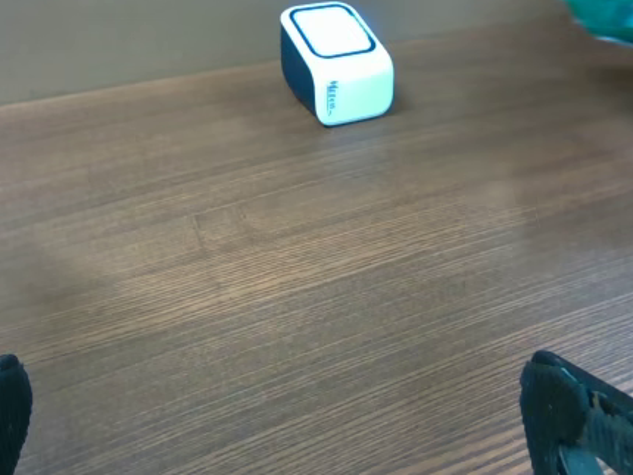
**Question:** sideways offset the small white box at pixel (333, 55) vs gripper
**Answer:** Seen from the wrist camera, the small white box at pixel (333, 55) is offset from the fingertips by 2.1 in to the right.

**Question:** Approach-axis distance from fingertips to the small white box at pixel (333, 55), please.
**Answer:** The forward offset of the small white box at pixel (333, 55) from the gripper's fingertips along the gripper's pointing direction is 16.3 in.

